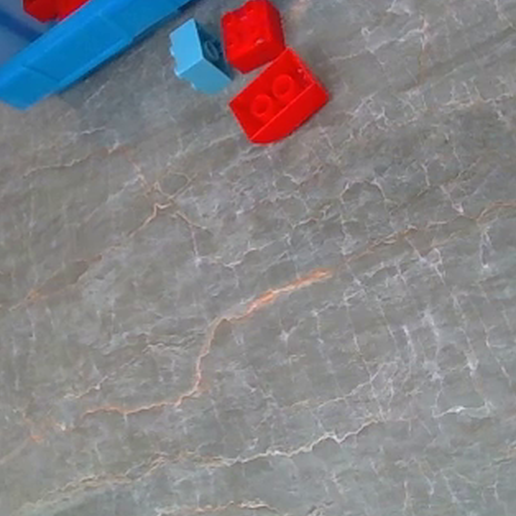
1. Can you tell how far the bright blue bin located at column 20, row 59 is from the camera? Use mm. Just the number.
433
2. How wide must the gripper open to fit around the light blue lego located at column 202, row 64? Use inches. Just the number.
1.8
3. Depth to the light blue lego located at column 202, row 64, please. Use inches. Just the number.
15.1
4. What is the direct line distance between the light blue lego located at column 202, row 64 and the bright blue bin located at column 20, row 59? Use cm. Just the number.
14.0
